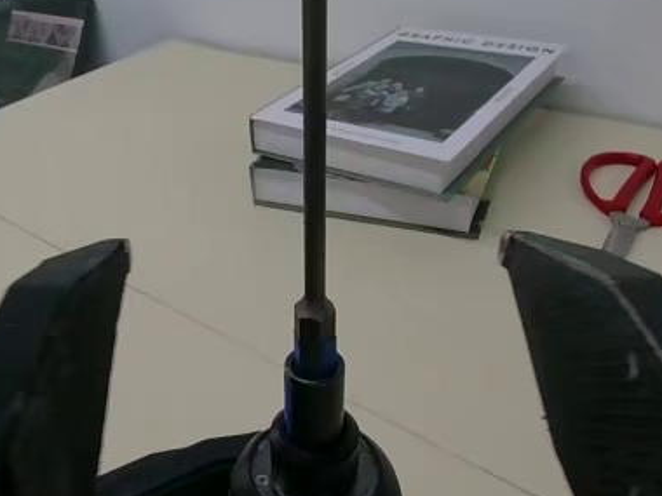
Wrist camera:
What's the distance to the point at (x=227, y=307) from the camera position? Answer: 429 mm
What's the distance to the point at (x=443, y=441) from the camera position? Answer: 341 mm
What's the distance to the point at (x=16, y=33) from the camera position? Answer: 1043 mm
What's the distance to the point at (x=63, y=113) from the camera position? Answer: 702 mm
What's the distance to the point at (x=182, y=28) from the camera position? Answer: 867 mm
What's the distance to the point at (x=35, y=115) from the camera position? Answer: 704 mm
